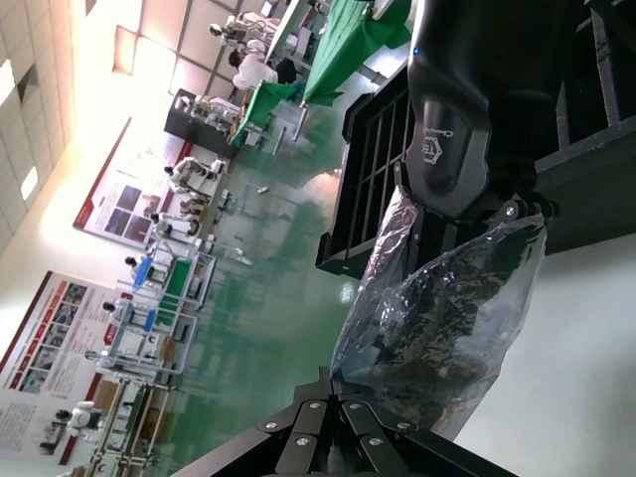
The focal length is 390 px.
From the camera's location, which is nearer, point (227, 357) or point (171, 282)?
point (227, 357)

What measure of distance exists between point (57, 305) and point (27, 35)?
163.77 inches

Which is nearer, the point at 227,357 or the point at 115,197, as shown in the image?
the point at 227,357

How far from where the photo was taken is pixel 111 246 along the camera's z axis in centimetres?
723.9

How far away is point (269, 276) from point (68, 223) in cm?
504.3

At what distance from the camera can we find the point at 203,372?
511.2 cm

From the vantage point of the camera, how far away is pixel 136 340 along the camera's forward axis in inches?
249.71

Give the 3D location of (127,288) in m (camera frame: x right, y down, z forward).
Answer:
(-3.423, 0.950, 7.078)

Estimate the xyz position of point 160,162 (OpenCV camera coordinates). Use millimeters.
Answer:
(-3173, -1519, 7962)

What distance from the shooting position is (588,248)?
1.342ft

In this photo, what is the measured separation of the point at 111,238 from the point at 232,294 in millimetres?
3510

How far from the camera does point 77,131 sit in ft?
24.596

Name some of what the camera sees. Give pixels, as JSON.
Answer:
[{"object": "packaging", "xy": [447, 318]}]

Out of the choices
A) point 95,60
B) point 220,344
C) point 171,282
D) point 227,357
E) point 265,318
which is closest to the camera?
point 265,318

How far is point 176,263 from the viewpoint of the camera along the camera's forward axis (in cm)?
634.2

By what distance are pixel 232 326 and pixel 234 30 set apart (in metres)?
4.224

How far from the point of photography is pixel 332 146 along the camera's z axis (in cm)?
376.4

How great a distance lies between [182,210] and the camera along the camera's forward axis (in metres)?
4.942
